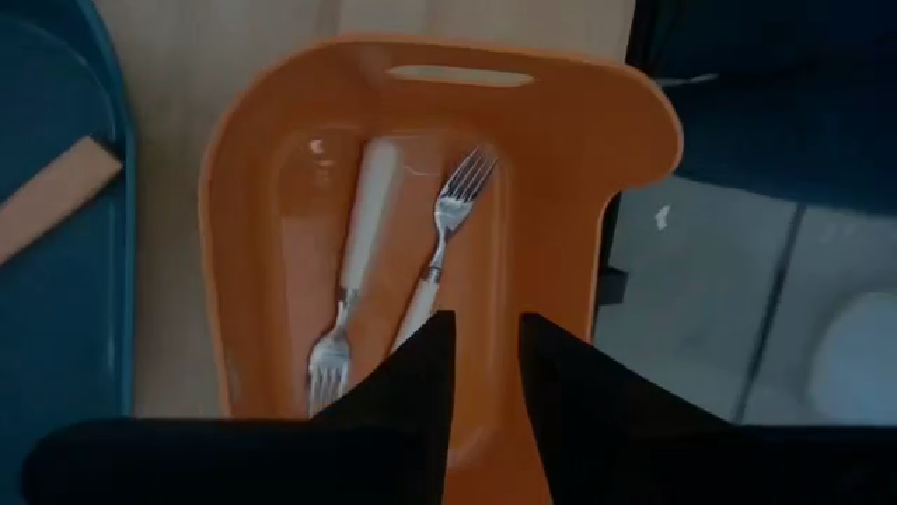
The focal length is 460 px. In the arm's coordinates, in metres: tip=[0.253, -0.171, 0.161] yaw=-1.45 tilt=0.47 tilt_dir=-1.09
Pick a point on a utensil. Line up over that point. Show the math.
Utensil: at (463, 188)
Going straight down, the gripper lands at: (340, 239)
Error right in the picture ≈ 0.078 m
Error up in the picture ≈ 0.028 m
Picture right, in the arm's axes = (cos(yaw), sin(yaw)) = (cos(-1.45), sin(-1.45)) = (0.121, -0.993)
Picture up, in the arm's axes = (-sin(yaw), cos(yaw)) = (0.993, 0.121)
Move = error right × picture right + error up × picture up = 0.078 × (0.121, -0.993) + 0.028 × (0.993, 0.121) = (0.037, -0.074) m
Goal = tip + move = (0.253, -0.171) + (0.037, -0.074) = (0.290, -0.245) m
Length of the move = √(0.037² + (-0.074)²) = 0.083 m
Lined up to begin with (within 0.02 m)? 0.083 ≥ 0.02, so no
